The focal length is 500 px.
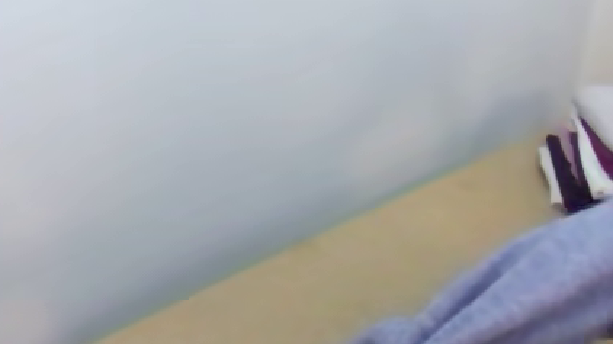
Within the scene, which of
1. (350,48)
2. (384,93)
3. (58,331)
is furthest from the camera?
(384,93)

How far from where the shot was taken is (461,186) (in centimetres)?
83.2

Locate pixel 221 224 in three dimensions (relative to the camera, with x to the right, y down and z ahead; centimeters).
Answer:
(-11.9, 7.0, 68.9)

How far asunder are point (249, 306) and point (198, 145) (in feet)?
0.706

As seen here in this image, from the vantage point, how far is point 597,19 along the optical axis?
1.039 m

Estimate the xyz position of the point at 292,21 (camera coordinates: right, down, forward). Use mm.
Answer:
(-21, -190, 612)

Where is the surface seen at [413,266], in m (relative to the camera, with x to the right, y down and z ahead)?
(0.147, 0.131, 0.676)

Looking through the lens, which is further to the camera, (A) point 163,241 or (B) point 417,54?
(B) point 417,54

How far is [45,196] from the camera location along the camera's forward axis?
518 mm

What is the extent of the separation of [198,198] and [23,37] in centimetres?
31.0

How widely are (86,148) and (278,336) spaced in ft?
1.043

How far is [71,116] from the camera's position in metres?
0.504

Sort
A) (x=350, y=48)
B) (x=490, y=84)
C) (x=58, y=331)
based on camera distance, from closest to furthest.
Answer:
(x=58, y=331), (x=350, y=48), (x=490, y=84)

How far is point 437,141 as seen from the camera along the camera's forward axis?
2.925ft

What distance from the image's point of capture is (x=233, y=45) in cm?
58.1

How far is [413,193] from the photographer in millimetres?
816

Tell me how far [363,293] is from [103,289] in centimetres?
34.6

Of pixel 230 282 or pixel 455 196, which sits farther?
pixel 455 196

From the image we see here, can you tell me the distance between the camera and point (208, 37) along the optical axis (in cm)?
55.9

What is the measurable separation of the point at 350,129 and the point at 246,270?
25.9cm

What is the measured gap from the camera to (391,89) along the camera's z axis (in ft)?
2.510

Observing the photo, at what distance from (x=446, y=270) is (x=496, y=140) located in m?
0.450

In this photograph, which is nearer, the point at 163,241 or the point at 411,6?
the point at 163,241
